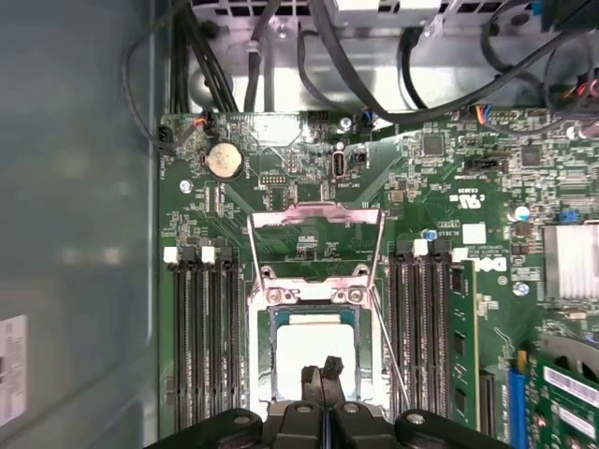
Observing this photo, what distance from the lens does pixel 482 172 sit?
0.720 feet

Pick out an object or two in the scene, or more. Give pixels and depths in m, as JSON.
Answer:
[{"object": "metal load plate", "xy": [313, 244], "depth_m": 0.219}, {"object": "cpu", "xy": [313, 340], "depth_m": 0.207}]

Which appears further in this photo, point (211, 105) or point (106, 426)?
point (211, 105)

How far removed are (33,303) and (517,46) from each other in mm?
294

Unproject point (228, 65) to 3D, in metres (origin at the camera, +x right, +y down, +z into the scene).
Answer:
(-0.045, -0.107, 0.241)

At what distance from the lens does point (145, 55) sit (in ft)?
0.68

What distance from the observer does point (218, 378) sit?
213mm

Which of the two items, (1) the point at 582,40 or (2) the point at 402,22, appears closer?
(2) the point at 402,22

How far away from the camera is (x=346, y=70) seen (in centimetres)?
16.7

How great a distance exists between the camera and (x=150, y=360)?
20.7 centimetres

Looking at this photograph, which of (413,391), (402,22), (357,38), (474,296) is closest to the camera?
(402,22)

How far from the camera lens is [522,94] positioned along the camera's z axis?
0.23m

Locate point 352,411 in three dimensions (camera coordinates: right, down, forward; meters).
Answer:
(0.016, 0.053, 0.107)

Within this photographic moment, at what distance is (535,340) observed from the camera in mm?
215

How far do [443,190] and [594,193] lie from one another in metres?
0.09

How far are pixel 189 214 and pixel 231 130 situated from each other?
0.06 metres

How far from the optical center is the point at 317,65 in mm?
237

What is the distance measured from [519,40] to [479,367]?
0.682 ft
